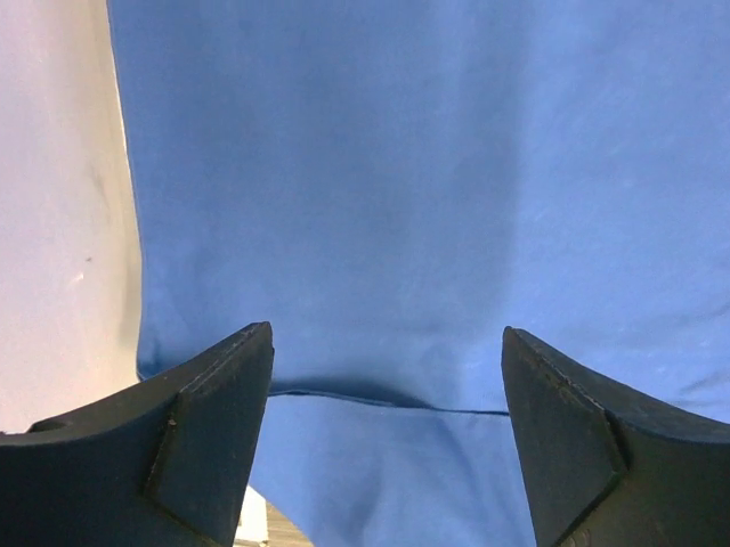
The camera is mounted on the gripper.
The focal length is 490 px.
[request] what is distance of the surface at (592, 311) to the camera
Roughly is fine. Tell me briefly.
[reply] About 21cm from the camera.
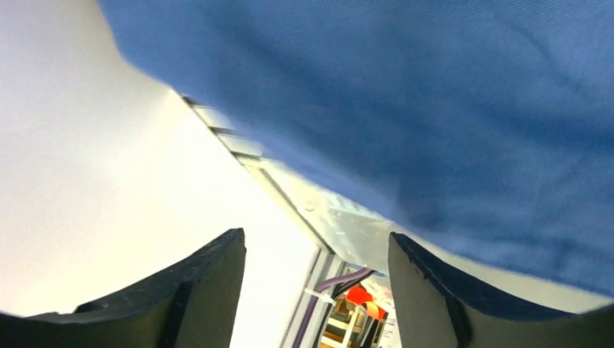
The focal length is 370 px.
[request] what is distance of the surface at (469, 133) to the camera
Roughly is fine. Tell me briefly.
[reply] About 13cm from the camera.
